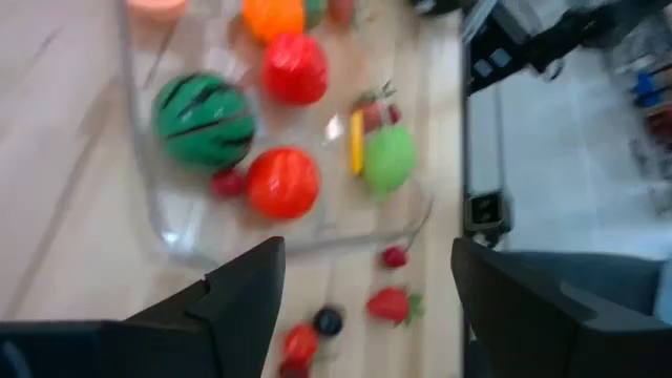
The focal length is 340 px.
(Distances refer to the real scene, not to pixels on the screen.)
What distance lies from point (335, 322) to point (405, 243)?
0.13 metres

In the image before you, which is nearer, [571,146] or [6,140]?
[6,140]

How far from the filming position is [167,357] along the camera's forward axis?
1.79 inches

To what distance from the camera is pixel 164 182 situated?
0.741ft

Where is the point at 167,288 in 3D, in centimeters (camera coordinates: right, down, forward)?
(-10.8, 6.0, 21.2)

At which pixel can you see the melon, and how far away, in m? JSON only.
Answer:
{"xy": [205, 119], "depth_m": 0.195}

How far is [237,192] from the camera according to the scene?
0.24 meters

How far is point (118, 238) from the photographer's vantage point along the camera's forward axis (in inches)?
7.97

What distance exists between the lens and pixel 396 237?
13.73 inches

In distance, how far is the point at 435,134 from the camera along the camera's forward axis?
43.9 cm

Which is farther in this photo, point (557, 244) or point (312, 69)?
point (557, 244)

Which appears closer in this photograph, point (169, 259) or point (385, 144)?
point (169, 259)

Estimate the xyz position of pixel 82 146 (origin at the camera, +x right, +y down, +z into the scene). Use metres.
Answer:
(-0.154, -0.028, 0.202)

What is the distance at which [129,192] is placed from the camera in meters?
0.21

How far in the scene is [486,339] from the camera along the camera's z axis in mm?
87

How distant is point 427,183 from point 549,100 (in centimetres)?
377.3

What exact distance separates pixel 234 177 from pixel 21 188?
11.3cm

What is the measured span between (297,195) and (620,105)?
615.2 centimetres
